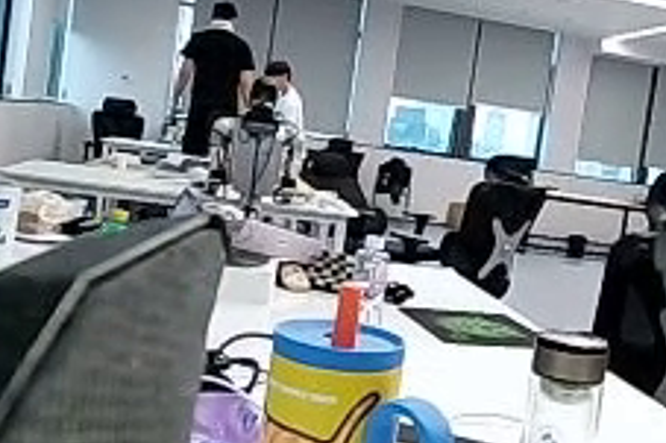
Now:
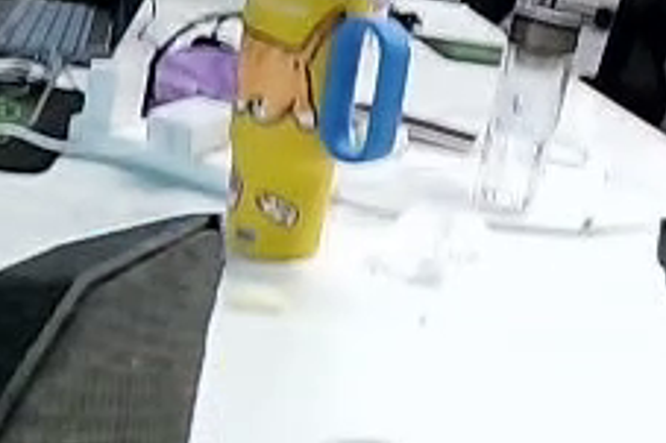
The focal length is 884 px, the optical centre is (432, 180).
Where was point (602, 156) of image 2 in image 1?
out of view
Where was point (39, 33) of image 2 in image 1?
hidden
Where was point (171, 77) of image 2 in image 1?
hidden
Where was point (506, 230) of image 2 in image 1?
out of view
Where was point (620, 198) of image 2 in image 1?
out of view
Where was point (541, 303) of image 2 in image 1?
out of view
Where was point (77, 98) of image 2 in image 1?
out of view
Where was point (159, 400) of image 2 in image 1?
on the gripper
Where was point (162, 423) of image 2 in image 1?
on the gripper
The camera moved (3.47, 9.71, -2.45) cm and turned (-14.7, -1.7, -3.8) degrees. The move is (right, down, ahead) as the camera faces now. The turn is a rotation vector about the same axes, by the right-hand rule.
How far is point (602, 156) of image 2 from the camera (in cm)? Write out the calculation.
Match in image 1: out of view, so can't triangulate
Estimated depth: about 107.9 cm
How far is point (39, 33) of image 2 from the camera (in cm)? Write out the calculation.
Match in image 1: hidden, so can't triangulate
Estimated depth: about 105.6 cm
